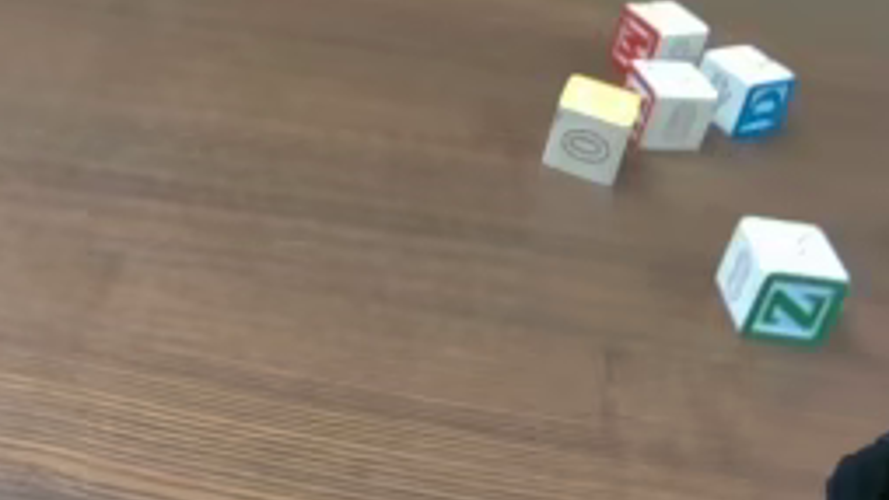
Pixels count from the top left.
right or left: to end up in the horizontal centre of the frame, which way does the pale cube @ 782,277 move?
Left.
Does the pale cube @ 782,277 measure over 20 mm across? Return a boolean.
True
